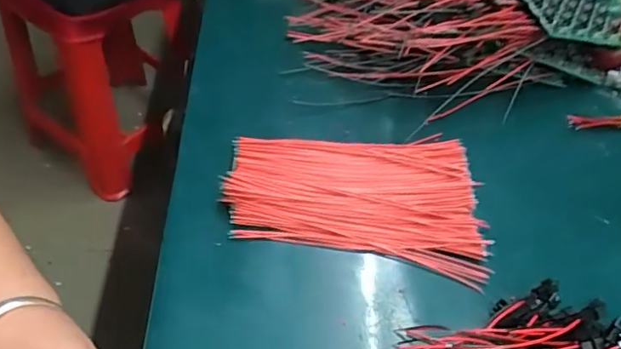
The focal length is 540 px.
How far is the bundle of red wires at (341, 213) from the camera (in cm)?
40.1
